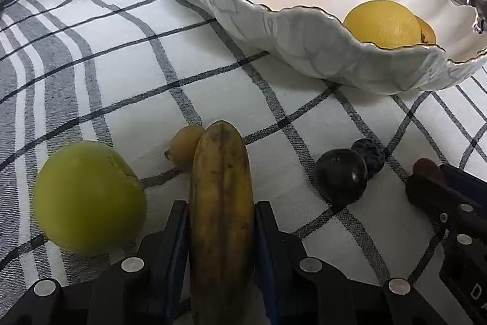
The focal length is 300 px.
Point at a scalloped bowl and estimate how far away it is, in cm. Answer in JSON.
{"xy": [287, 23], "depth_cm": 13.8}
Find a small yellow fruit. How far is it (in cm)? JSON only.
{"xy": [182, 147], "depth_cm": 14.6}
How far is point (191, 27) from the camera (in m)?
0.237
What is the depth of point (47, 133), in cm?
16.2
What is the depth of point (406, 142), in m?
0.173
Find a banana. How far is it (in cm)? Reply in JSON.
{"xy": [223, 251], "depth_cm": 9.3}
